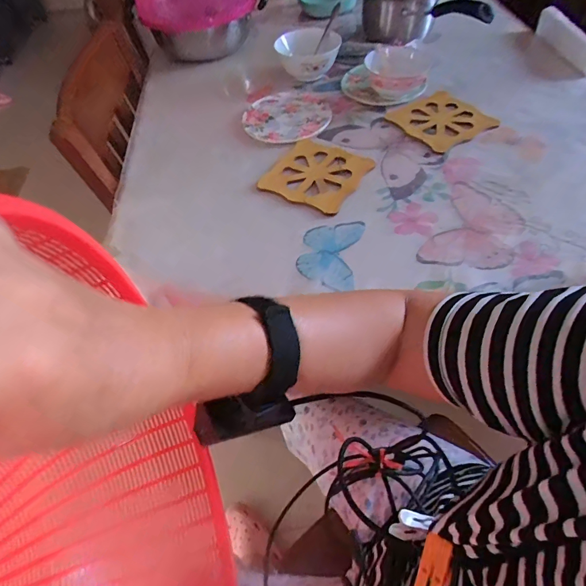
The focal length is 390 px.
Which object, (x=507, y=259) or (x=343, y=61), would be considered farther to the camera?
(x=343, y=61)

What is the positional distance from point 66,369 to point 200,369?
75 mm

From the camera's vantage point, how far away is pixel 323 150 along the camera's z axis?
653mm

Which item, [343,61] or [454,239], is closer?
[454,239]

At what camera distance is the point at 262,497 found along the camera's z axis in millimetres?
1007

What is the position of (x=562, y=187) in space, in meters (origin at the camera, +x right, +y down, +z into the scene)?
(0.394, -0.154, 0.574)

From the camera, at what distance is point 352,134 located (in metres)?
0.680

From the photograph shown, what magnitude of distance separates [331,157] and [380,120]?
0.460ft

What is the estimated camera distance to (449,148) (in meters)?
0.639

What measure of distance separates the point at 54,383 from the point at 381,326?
0.755 feet

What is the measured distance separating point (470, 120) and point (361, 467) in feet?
1.933

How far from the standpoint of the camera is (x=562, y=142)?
24.88 inches

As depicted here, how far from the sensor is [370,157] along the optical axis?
25.22 inches

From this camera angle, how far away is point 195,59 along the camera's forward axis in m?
0.885

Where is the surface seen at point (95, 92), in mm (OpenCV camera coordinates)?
(-382, -389, 761)

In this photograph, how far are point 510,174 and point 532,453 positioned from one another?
47.1 cm

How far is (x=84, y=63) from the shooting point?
73.3 cm

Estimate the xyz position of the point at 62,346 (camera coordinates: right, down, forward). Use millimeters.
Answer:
(-80, 19, 137)

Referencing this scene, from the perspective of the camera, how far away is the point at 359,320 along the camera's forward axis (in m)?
0.306

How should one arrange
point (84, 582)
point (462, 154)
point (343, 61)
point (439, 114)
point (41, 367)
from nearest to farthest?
point (41, 367) < point (84, 582) < point (462, 154) < point (439, 114) < point (343, 61)

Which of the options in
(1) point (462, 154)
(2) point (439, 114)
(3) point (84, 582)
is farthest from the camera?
(2) point (439, 114)

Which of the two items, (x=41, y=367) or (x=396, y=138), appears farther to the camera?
(x=396, y=138)

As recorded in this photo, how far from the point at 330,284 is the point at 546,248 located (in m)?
0.285
